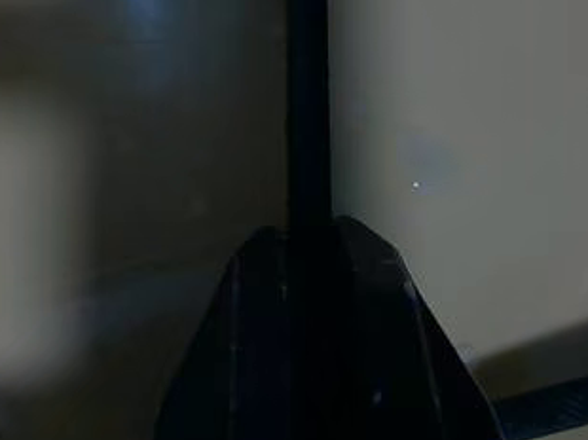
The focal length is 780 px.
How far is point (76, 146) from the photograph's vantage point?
11.1 centimetres

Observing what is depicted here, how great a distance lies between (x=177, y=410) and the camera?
0.076 meters

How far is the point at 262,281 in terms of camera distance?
0.086m

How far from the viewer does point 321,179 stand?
0.113 meters

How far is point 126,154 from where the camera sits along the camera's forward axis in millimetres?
112

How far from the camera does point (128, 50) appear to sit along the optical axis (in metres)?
0.114

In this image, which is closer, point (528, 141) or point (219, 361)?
point (219, 361)

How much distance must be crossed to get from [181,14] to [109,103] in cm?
1.8

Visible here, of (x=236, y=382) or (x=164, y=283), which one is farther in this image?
(x=164, y=283)

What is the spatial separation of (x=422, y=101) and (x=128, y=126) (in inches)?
1.75

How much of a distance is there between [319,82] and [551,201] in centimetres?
3.9

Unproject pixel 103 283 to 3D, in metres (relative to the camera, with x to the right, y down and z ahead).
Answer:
(-0.027, 0.009, 0.107)

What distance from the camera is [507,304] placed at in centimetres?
11.6

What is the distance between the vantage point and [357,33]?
0.117 meters

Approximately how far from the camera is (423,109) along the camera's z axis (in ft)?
0.384

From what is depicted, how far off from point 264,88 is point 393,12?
2.3cm

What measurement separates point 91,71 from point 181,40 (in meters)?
0.014

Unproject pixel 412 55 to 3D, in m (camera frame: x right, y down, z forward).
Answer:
(0.018, -0.025, 0.118)

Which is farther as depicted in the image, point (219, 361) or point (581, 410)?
point (581, 410)

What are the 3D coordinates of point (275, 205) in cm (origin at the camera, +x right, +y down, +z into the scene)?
(-0.3, -0.2, 10.8)

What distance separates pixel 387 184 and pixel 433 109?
1.4cm
